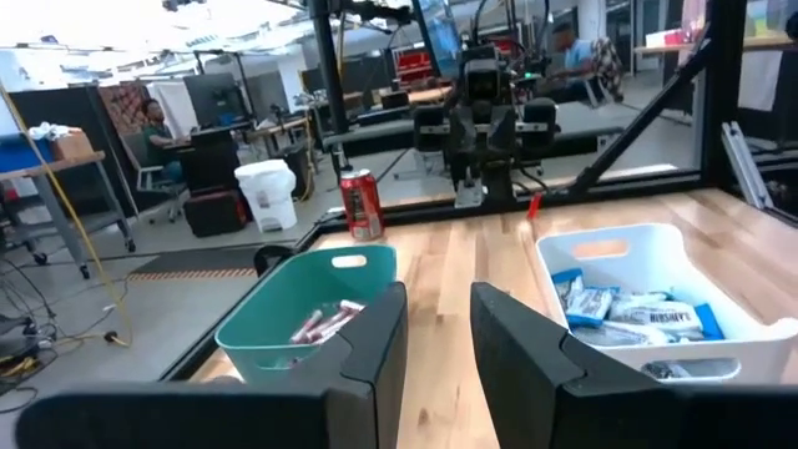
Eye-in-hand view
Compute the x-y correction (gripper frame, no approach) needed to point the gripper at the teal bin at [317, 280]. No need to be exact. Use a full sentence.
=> Aligning the claw with the teal bin at [317, 280] in the gripper's own frame takes 12 cm to the left and 19 cm down.
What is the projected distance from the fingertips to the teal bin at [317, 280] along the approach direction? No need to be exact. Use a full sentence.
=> The remaining forward travel before the fingers are even with the teal bin at [317, 280] is 38 cm.
